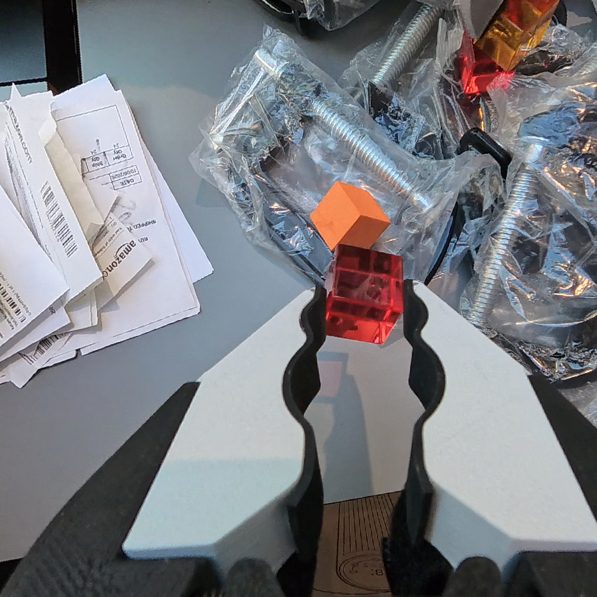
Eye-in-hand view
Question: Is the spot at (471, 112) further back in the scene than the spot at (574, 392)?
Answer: Yes

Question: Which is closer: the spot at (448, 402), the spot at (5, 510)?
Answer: spot at (448, 402)

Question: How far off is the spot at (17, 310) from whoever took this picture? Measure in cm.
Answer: 25.6

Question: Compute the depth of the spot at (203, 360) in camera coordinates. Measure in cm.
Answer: 25.8

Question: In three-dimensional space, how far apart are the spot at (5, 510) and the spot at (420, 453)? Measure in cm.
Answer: 26.4

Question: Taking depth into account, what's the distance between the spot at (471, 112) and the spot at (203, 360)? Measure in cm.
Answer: 20.4

